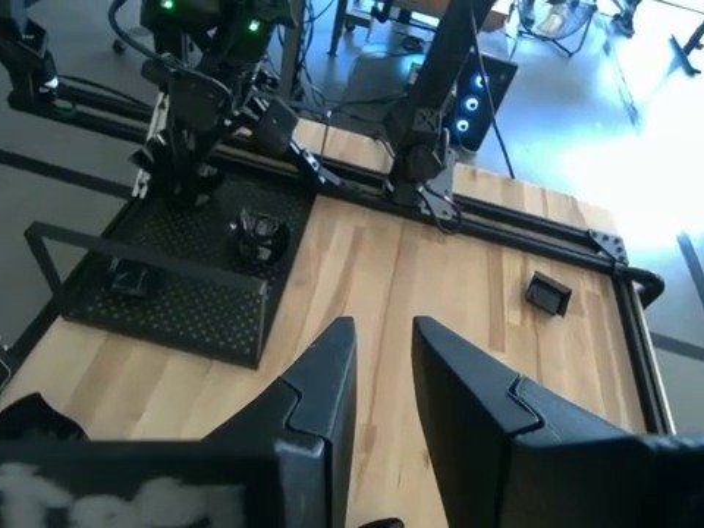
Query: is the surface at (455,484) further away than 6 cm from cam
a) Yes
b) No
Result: a) Yes
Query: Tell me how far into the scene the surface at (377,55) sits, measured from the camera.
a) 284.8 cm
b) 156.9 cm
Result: a) 284.8 cm
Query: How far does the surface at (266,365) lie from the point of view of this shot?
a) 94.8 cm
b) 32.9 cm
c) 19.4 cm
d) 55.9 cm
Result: d) 55.9 cm
